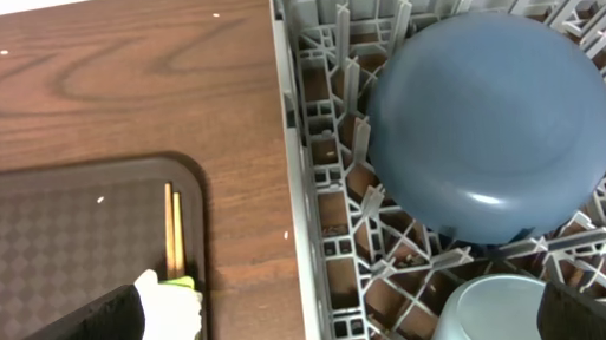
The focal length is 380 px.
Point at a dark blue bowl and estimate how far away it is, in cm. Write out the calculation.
Position in the image: (493, 117)
Edge pixels: (382, 74), (598, 182)
Apparent span = √((598 − 382)² + (182 − 74)²) = 241 px
True span ≈ 18.1 cm
Depth = focal length × true span ÷ apparent span = 380 × 18.1 ÷ 241 = 28.5 cm
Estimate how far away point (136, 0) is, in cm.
42.9
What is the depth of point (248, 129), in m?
0.385
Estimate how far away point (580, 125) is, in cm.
27.6
